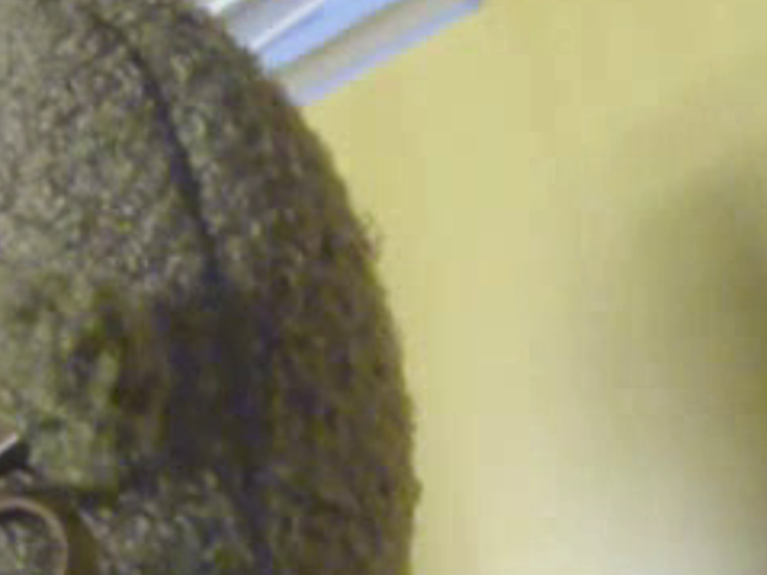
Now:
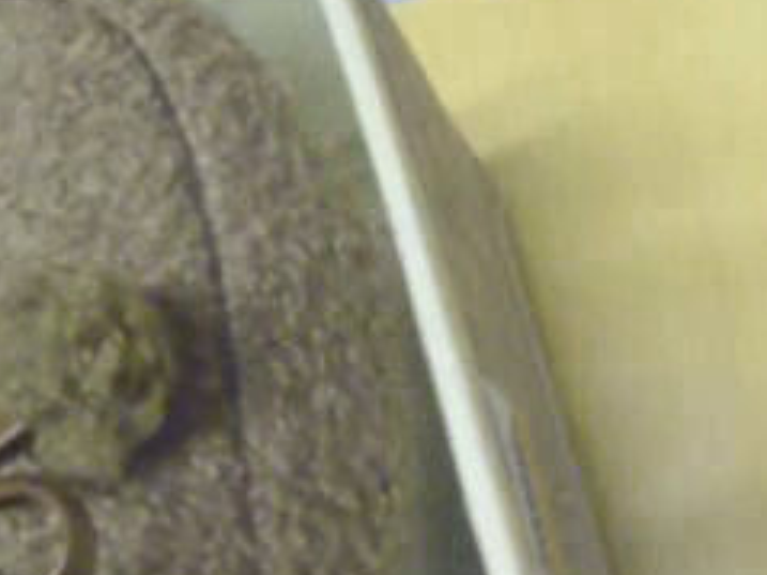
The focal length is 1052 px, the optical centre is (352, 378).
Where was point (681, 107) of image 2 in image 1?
[393, 230]
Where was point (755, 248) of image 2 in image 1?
[432, 351]
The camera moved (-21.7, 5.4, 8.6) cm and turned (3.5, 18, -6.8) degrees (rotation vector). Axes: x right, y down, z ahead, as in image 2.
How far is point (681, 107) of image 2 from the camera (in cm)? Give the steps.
Match in image 1: (393, 230)
Lens distortion: too large to triangulate
Depth by eye ~ 32.4 cm
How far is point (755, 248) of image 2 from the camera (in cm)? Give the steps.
Match in image 1: (432, 351)
Lens distortion: too large to triangulate
Depth by eye ~ 30.1 cm
